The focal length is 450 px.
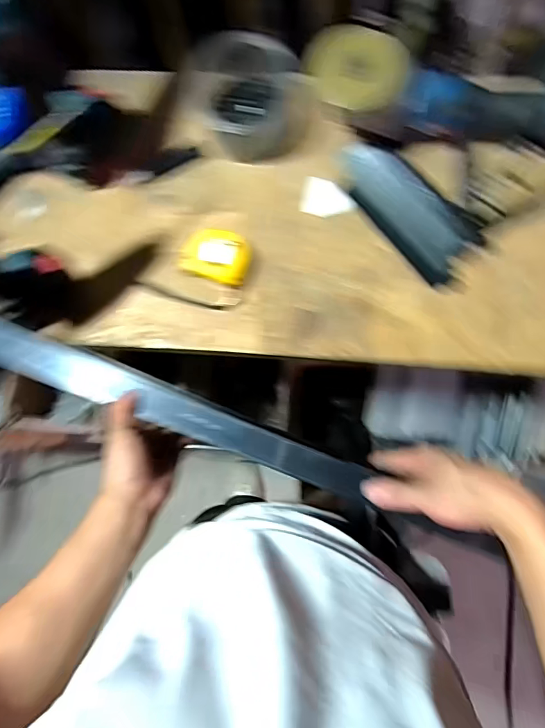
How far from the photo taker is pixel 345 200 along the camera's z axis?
591mm

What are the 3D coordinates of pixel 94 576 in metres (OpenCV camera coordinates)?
(-0.168, 0.200, 0.418)

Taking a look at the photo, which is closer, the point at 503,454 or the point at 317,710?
the point at 317,710

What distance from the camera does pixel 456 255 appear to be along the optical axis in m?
0.57

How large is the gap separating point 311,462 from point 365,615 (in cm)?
17.1

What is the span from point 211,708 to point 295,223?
1.724 ft

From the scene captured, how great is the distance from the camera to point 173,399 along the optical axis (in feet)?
1.57

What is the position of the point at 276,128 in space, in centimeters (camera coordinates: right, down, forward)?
(0.5, -30.2, 59.8)

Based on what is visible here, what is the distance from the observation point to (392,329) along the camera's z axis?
1.877 feet

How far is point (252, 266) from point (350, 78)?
238 millimetres

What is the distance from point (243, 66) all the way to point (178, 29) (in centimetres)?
35.8

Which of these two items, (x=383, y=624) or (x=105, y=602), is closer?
(x=383, y=624)

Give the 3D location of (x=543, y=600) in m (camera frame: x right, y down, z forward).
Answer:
(0.225, 0.196, 0.358)

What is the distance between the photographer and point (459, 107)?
0.53 meters

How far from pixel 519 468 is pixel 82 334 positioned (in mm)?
901

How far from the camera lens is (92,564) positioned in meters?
0.42

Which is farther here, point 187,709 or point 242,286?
point 242,286

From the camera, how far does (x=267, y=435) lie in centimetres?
47.0

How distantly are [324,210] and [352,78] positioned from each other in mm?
143

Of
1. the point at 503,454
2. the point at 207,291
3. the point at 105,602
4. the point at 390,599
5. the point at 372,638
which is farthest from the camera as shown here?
the point at 503,454

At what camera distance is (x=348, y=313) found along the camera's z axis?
0.57 meters

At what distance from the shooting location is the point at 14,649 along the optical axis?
35.6 centimetres

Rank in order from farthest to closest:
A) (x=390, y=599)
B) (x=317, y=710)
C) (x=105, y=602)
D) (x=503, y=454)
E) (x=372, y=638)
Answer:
(x=503, y=454), (x=105, y=602), (x=390, y=599), (x=372, y=638), (x=317, y=710)
